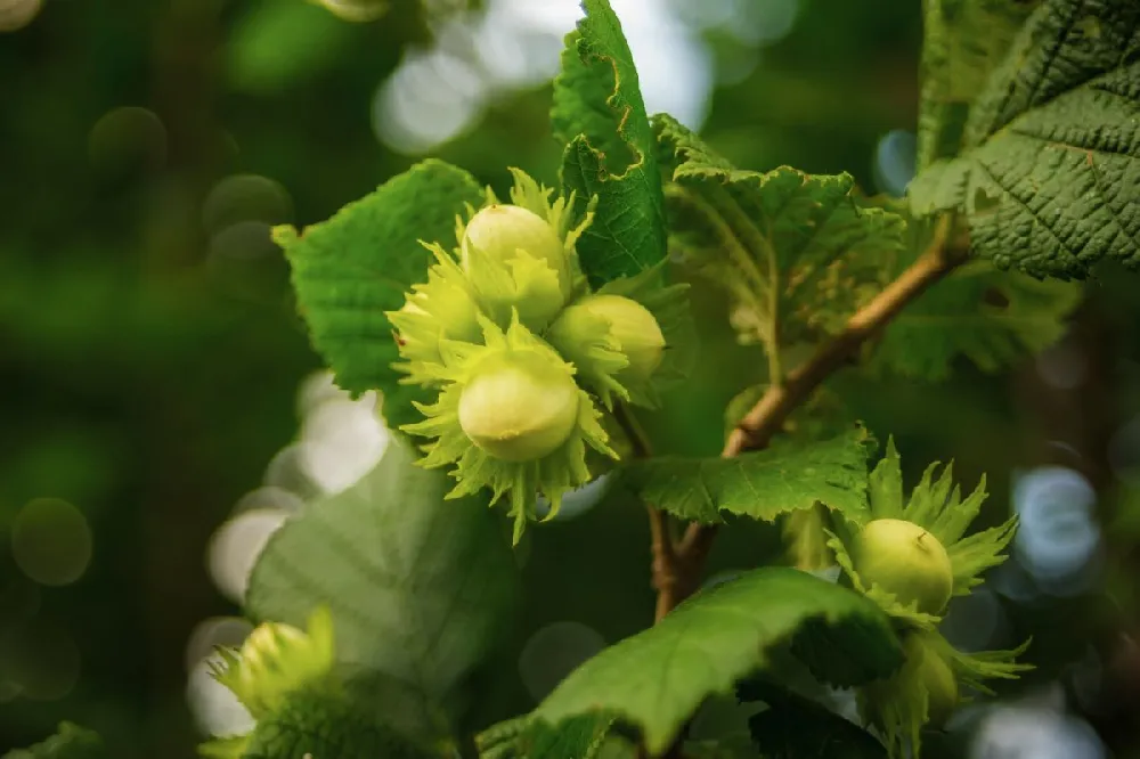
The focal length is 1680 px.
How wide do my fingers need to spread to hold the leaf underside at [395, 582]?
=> Something like 1.5 in.
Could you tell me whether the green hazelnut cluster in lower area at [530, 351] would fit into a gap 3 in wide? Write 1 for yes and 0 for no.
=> 1
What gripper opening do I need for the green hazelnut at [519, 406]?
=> Roughly 0.6 in.
